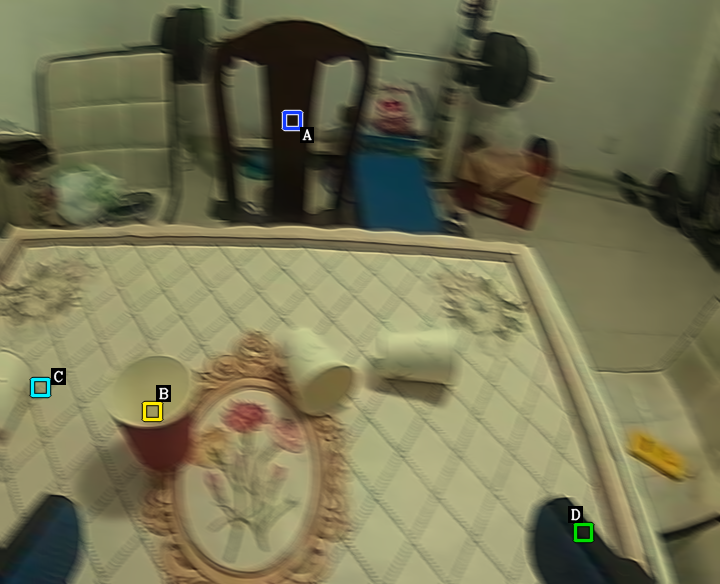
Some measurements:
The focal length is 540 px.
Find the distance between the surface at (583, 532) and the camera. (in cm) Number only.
9.4
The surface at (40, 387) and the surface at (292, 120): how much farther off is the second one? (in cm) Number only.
77.6
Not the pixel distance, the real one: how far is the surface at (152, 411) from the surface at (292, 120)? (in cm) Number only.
103.9
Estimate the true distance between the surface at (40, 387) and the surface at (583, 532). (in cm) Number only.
63.6
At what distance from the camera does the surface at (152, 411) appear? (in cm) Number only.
45.6
